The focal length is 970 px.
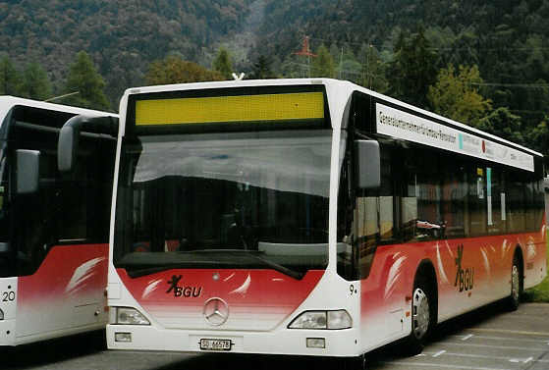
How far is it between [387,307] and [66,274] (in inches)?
154

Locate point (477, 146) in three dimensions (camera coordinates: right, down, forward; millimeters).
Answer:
(3166, -597, 15050)

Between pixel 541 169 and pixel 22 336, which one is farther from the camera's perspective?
pixel 541 169

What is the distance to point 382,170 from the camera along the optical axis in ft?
34.8

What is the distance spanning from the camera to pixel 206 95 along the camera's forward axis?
10018 millimetres

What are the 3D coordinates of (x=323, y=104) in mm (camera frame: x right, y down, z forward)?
(484, -794, 9591)

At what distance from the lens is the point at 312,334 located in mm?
9262

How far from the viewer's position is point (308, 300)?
929cm

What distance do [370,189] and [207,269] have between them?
1871mm

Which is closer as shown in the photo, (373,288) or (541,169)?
(373,288)

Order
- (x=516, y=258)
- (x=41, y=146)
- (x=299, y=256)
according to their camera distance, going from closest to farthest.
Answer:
1. (x=299, y=256)
2. (x=41, y=146)
3. (x=516, y=258)

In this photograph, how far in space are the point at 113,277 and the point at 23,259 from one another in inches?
57.0

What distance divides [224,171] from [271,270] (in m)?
1.12

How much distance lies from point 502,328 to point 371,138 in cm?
602

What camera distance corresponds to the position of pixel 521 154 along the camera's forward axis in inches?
728

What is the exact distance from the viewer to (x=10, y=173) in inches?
423

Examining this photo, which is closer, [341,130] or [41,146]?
[341,130]

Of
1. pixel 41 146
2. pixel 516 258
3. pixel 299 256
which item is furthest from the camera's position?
pixel 516 258

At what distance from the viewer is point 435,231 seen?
12431 millimetres

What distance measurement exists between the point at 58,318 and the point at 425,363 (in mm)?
4301

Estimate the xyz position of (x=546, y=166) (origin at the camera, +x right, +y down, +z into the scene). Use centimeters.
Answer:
(629, -43, 2228)

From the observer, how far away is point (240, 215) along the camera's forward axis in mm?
9610

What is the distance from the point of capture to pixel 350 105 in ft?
32.0
